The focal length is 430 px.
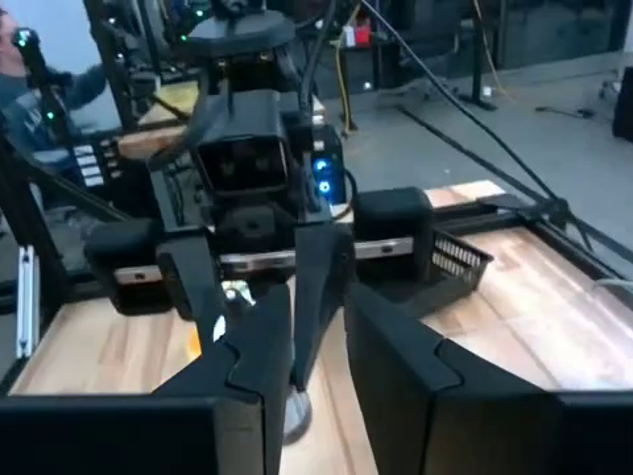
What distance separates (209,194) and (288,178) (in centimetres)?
4.6

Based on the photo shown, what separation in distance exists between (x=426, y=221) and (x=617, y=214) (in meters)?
2.511

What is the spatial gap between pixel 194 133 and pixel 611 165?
10.553 feet

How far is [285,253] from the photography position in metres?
0.238

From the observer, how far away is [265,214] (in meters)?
0.225

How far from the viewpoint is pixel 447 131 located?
373.5 cm

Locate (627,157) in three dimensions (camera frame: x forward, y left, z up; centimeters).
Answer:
(284.6, -196.6, 50.7)

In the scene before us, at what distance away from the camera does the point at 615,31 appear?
15.610 ft

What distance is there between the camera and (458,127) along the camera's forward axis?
3815 millimetres

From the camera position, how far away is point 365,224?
0.228 metres

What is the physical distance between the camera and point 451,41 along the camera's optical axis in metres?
4.386

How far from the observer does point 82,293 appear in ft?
2.082

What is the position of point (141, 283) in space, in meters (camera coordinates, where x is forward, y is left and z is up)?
(0.243, 0.101, -0.026)

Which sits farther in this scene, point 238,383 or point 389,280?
point 389,280

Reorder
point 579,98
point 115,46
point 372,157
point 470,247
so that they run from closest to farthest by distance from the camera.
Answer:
point 470,247 → point 115,46 → point 372,157 → point 579,98

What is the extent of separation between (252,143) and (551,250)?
1.808 ft

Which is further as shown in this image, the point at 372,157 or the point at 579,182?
the point at 372,157
